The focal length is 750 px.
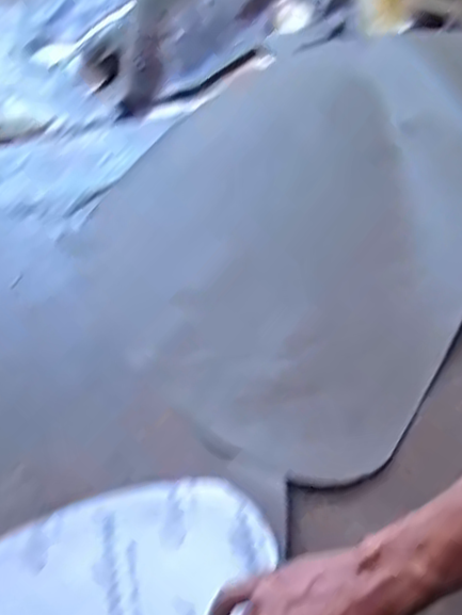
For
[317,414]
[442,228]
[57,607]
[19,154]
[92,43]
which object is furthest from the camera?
[92,43]

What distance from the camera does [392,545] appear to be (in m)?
0.46

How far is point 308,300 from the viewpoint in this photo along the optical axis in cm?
70.6

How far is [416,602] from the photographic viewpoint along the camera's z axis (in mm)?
447

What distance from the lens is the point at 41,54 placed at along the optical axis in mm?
1184

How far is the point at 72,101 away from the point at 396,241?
0.60 m

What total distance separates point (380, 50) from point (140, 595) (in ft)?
2.21

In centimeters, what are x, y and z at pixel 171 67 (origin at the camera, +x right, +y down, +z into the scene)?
(-8.4, -34.3, 108.0)

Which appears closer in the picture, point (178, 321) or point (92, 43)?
point (178, 321)

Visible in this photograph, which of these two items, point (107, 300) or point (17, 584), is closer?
point (17, 584)

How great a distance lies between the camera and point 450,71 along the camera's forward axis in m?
0.81

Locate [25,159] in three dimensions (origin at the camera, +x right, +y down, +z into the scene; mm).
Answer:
(-231, -168, 867)

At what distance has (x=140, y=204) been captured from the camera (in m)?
0.78

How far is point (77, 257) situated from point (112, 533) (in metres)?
0.28

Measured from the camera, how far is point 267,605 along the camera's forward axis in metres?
0.48

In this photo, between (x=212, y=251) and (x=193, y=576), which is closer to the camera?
(x=193, y=576)

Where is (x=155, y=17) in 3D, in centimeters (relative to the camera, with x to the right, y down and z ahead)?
(-11.0, -42.7, 111.4)

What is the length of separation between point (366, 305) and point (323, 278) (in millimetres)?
49

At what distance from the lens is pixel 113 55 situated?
3.638 feet

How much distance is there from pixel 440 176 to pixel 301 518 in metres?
0.37

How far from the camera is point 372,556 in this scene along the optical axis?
470 millimetres

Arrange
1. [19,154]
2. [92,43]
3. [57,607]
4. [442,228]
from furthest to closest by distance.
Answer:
[92,43], [19,154], [442,228], [57,607]

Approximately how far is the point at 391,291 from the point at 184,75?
540 mm
